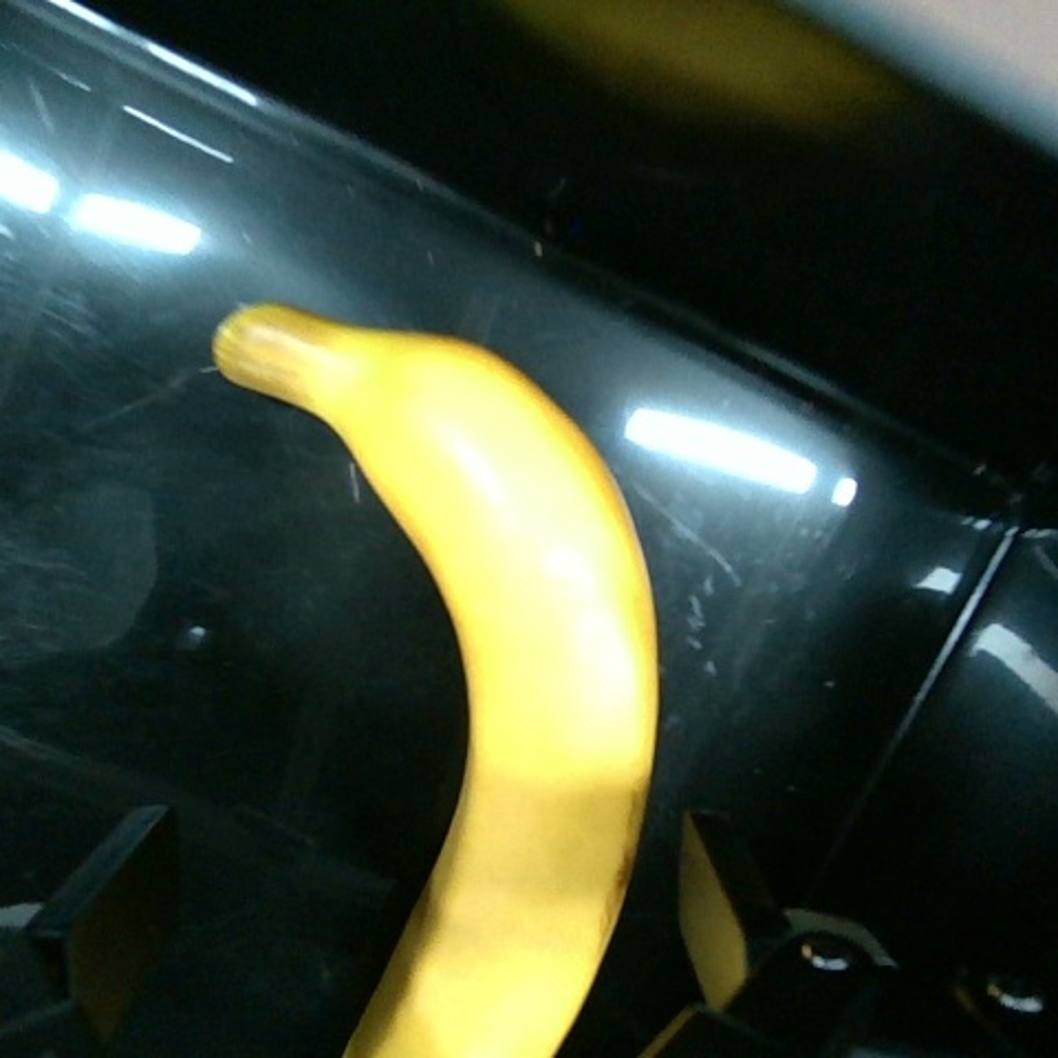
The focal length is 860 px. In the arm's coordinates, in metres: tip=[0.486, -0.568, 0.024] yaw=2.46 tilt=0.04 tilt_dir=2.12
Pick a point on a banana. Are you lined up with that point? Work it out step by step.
Banana: pixel (492, 483)
Where the gripper would land: (429, 861)
Error right in the image ≈ 0.013 m
Error up in the image ≈ 0.073 m
Image right, in the arm's axes = (cos(yaw), sin(yaw)) = (cos(2.46), sin(2.46)) = (-0.777, 0.630)
Image up, in the arm's axes = (-sin(yaw), cos(yaw)) = (-0.630, -0.777)
Move = error right * image right + error up * image up = 0.013 * (-0.777, 0.630) + 0.073 * (-0.630, -0.777) = (-0.056, -0.049) m
Goal = tip + move = (0.486, -0.568) + (-0.056, -0.049) = (0.430, -0.617) m
Length of the move = sqrt((-0.056)^2 + (-0.049)^2) = 0.074 m
Lined up (within 0.02 m)? 0.074 >= 0.02, so no
